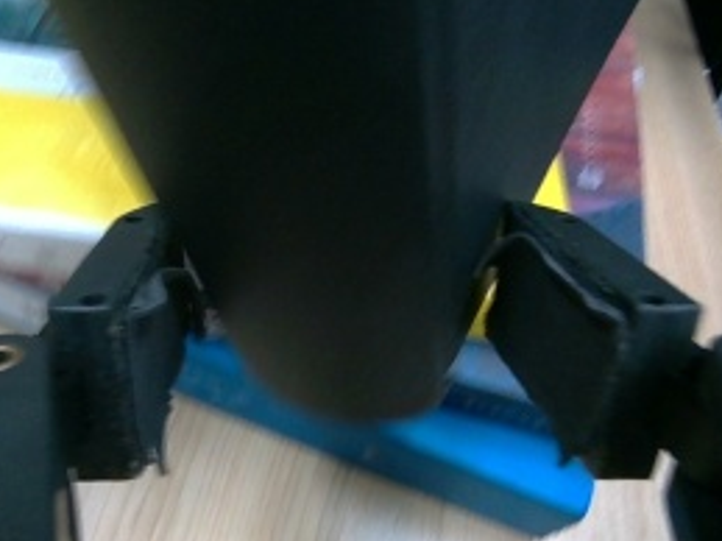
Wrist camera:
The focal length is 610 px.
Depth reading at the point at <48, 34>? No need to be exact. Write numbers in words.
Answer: one hundred forty-five millimetres
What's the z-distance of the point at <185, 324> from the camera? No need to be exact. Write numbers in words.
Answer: ninety millimetres
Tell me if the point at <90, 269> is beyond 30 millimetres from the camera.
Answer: yes
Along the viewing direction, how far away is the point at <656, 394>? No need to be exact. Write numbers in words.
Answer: seventy-nine millimetres
